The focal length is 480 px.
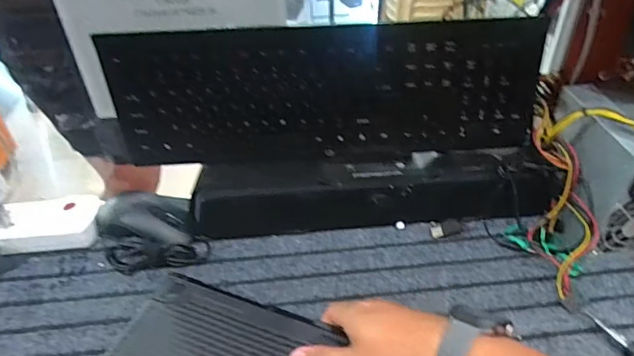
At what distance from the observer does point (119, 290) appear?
533mm

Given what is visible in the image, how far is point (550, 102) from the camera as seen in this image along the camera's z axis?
22.30 inches

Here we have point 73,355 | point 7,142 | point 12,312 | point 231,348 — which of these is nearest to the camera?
point 231,348

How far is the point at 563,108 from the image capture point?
21.54 inches

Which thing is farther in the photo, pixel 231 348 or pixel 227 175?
pixel 227 175

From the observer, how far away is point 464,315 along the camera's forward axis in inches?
12.98

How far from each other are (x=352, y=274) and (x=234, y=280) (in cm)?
13.0

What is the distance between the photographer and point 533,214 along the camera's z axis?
1.881 ft

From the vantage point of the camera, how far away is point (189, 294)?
18.33 inches

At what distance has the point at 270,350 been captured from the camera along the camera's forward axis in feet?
1.369

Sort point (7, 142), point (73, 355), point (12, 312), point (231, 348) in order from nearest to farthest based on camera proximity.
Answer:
1. point (231, 348)
2. point (73, 355)
3. point (12, 312)
4. point (7, 142)

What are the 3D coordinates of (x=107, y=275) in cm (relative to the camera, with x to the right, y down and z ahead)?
(-23.2, 10.9, 54.9)

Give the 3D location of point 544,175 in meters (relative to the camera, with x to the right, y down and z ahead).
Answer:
(0.273, -0.004, 0.565)

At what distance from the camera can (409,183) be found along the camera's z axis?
1.788 feet

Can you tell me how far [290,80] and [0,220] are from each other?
1.192 feet

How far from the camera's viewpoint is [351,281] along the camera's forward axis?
1.720 feet

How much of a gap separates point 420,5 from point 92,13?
189.9cm

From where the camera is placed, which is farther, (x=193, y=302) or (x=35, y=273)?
(x=35, y=273)

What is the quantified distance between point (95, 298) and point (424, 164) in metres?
0.391

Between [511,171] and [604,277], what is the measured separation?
15.6cm

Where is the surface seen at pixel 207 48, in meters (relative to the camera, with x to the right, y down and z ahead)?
(-0.105, -0.126, 0.486)

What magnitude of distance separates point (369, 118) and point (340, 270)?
171 mm
